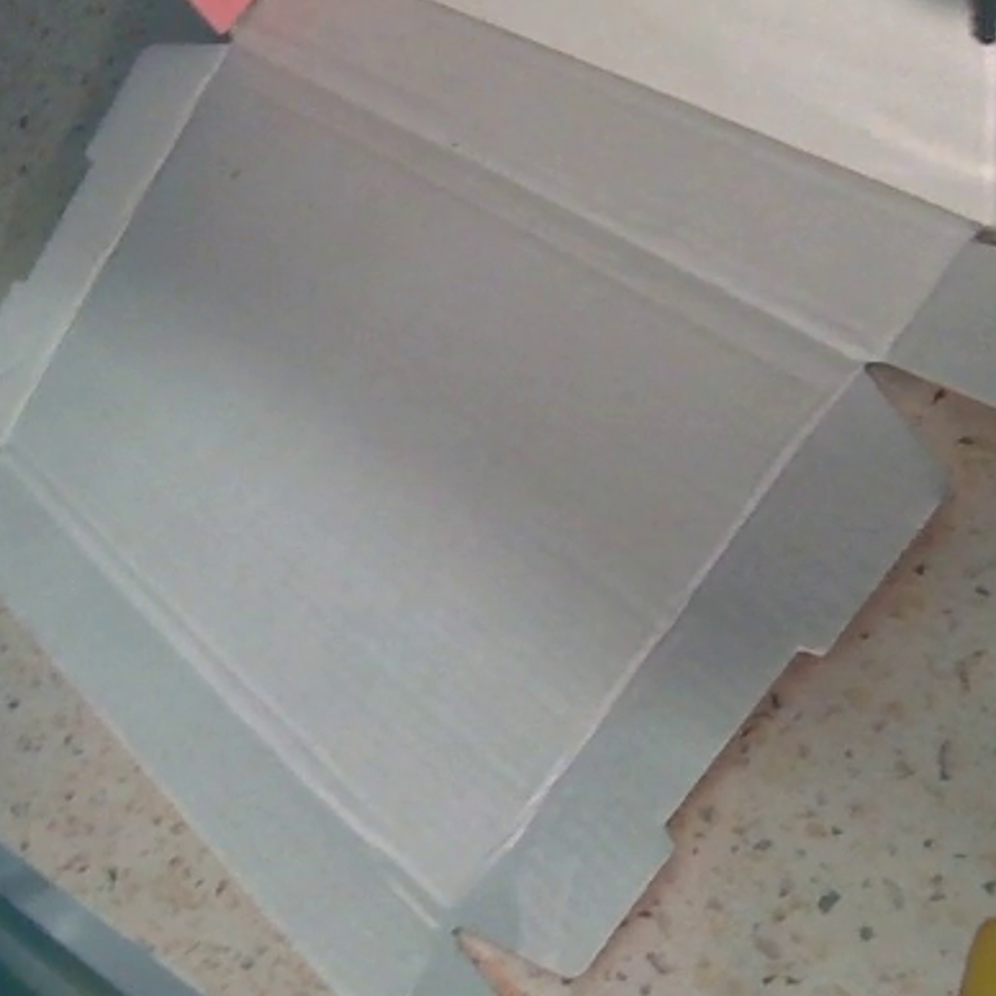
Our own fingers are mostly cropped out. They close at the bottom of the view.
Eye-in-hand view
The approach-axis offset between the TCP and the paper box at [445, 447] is 13.8 cm.
